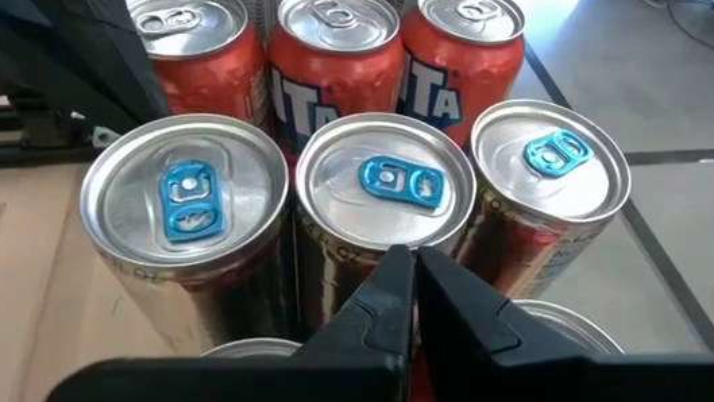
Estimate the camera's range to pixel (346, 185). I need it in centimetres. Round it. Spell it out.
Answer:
Twelve centimetres.
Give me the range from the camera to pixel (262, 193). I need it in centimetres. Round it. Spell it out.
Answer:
Twelve centimetres.
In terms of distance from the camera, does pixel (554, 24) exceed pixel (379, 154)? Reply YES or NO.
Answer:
YES.
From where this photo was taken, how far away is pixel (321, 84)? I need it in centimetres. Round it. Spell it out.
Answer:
Nineteen centimetres.
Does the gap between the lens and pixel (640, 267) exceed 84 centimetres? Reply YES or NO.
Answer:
YES.
